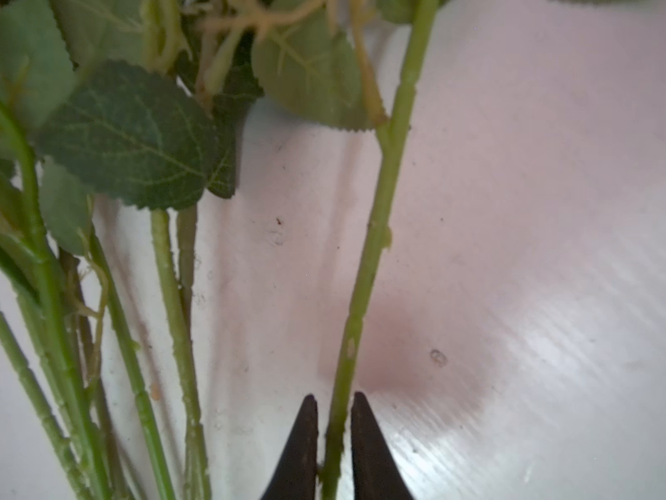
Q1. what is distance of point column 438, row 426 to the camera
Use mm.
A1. 98

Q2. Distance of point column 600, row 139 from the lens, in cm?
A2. 8.0

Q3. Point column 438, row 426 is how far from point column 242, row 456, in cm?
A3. 8.3

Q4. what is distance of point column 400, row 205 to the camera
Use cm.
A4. 9.5

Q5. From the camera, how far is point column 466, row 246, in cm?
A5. 9.1

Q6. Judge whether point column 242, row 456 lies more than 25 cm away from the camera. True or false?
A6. false

